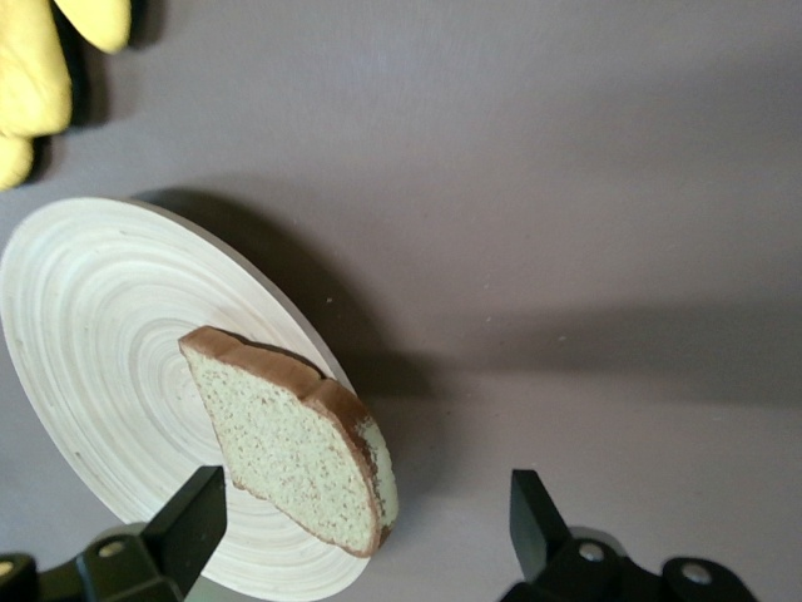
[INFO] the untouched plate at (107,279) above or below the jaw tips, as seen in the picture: Above.
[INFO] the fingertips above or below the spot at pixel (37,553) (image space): Above.
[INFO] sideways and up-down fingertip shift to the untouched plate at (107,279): 17 cm left; 6 cm up.
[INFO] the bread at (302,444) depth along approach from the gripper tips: 7 cm.
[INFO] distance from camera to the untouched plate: 30 cm.
